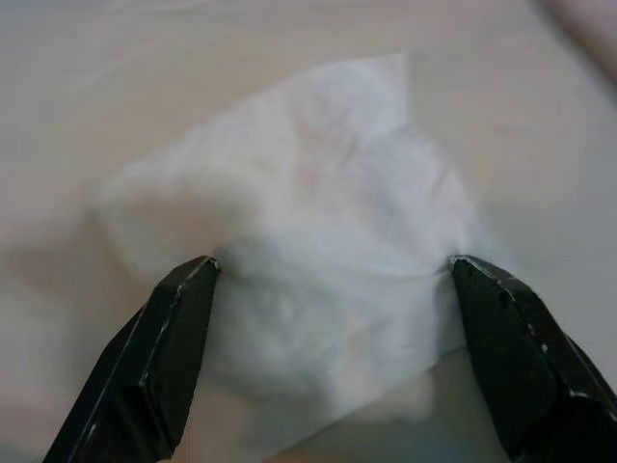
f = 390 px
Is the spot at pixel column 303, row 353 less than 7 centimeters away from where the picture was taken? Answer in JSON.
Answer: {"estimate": false}
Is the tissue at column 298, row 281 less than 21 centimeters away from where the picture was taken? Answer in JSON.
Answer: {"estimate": true}
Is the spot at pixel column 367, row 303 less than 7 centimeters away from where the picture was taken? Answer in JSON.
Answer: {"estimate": false}
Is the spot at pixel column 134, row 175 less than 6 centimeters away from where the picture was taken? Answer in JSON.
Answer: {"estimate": false}
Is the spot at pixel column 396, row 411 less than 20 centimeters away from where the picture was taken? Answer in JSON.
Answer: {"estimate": true}
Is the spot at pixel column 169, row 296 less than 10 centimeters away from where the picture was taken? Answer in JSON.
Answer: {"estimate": true}
